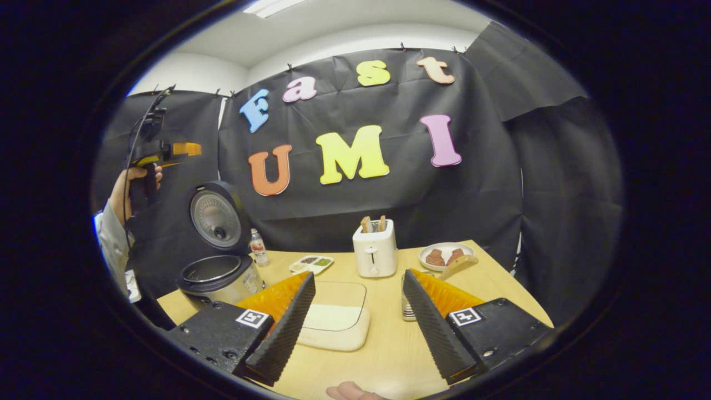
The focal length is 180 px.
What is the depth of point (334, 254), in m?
0.77
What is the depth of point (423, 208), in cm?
83.6
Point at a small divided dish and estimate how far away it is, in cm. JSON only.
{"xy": [312, 263], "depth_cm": 66.8}
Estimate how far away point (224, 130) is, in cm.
92.5
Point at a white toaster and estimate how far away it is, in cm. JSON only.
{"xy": [374, 245], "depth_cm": 50.5}
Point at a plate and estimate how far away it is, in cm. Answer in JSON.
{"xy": [447, 246], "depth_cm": 61.3}
